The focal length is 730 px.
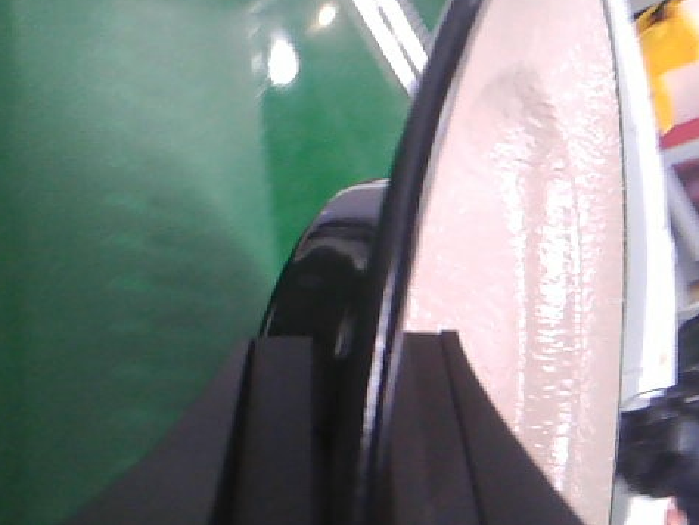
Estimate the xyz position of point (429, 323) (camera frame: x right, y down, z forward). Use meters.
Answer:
(0.021, 0.016, 0.190)

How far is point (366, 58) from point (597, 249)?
1.275 ft

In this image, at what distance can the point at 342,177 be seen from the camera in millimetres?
521

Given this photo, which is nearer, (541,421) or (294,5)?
(541,421)

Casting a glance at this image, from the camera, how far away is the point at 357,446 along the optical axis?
88 millimetres

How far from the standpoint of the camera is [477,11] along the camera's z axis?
116 mm

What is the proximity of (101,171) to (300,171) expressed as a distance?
0.154m

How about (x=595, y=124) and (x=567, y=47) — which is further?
(x=595, y=124)

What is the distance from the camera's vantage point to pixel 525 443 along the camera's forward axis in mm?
238

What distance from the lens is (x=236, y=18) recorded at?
1.557 ft

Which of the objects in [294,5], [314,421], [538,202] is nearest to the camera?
[314,421]

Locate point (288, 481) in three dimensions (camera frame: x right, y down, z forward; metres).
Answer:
(-0.007, 0.026, 0.088)

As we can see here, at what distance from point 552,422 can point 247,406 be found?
0.168 meters

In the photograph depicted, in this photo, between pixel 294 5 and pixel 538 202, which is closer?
pixel 538 202

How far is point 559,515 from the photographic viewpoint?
0.080 m

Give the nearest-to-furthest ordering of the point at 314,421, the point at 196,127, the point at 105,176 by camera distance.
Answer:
1. the point at 314,421
2. the point at 105,176
3. the point at 196,127

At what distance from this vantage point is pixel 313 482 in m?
0.088

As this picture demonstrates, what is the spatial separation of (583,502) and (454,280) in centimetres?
9.7

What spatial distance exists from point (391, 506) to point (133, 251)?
12.02 inches

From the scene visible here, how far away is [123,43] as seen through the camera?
393 millimetres

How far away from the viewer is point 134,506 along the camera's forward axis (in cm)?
7.7

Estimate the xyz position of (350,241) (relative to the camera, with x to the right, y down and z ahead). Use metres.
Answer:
(0.000, -0.004, 0.141)
